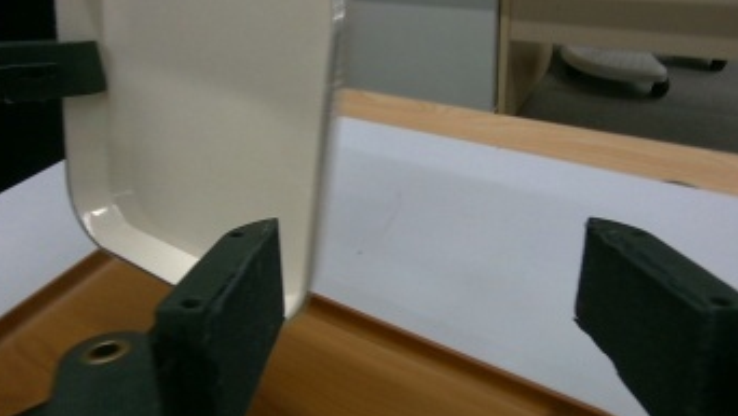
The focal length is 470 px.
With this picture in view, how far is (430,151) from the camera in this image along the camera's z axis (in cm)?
42.2

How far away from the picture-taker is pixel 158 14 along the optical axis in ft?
0.700

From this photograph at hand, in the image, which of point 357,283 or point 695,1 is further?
point 695,1

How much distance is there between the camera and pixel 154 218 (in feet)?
0.805

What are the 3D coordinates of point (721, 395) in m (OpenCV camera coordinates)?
(0.053, 0.028, 0.066)

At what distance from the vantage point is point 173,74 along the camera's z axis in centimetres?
21.6

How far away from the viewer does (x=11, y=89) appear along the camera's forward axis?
0.208 m

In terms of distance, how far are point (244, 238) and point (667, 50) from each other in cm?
138.6

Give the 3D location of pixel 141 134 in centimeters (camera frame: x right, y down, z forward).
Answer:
(-11.2, -3.6, 23.7)

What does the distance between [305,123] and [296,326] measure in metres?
0.146

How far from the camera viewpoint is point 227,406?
0.073 meters

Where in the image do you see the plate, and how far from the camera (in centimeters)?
(195, 123), 21.6 centimeters

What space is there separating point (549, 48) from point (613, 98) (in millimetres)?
326

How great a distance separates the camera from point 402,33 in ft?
4.955

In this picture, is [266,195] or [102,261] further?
[102,261]

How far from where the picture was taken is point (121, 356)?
64mm

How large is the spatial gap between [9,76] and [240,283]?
0.196 meters

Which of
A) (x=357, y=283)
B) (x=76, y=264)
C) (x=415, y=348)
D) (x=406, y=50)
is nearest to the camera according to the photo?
(x=415, y=348)
